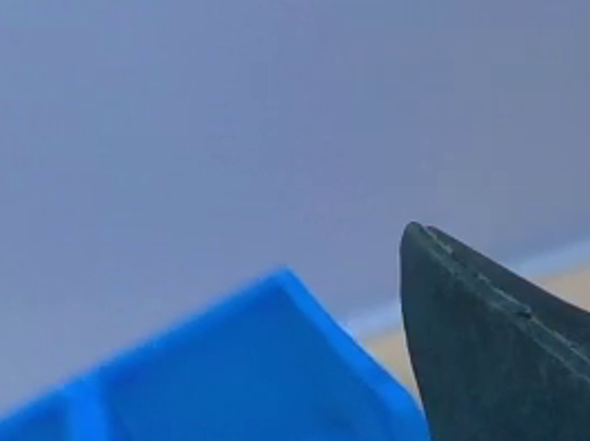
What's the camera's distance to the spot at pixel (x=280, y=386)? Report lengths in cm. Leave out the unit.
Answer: 58.6
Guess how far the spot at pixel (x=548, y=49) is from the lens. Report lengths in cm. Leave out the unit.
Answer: 63.5
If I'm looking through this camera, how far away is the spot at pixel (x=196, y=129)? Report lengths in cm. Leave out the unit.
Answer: 66.4
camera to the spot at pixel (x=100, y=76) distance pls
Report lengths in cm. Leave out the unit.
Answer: 64.9
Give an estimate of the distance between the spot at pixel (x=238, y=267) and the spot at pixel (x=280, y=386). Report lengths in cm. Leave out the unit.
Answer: 14.4
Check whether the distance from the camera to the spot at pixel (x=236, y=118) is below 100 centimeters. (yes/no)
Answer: Yes.
